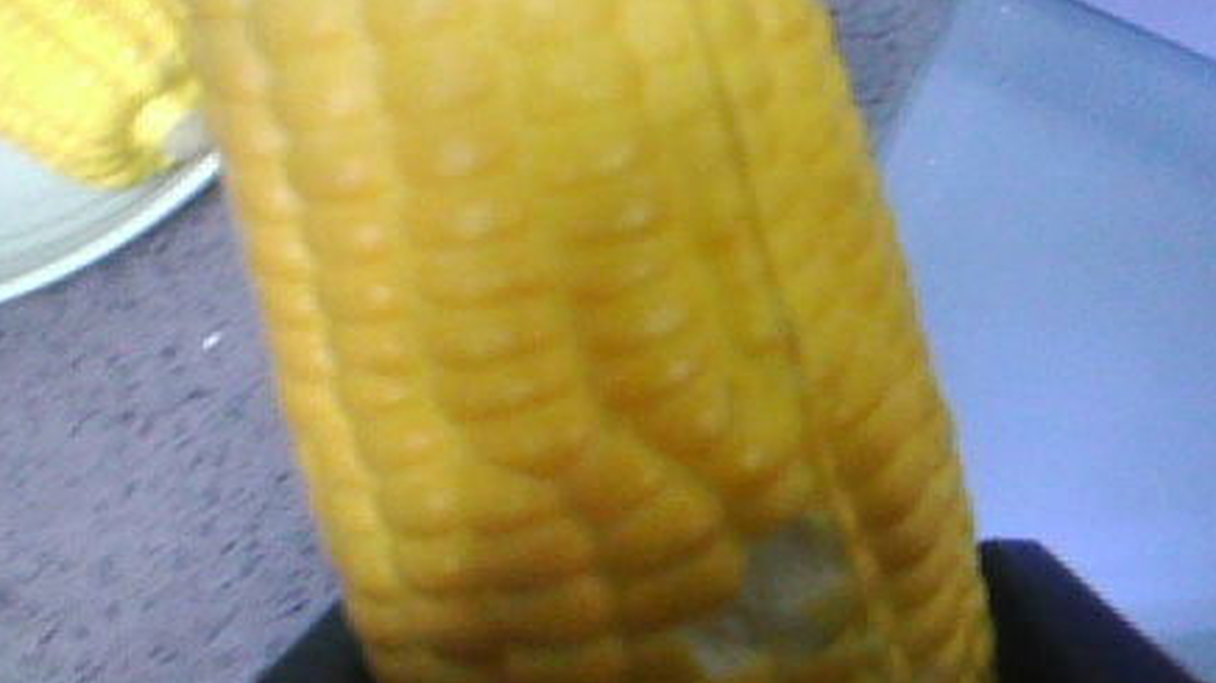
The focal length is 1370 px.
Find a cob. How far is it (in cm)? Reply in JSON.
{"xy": [617, 416], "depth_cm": 8.4}
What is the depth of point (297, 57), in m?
0.082
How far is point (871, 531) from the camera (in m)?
0.091
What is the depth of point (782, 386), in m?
0.087
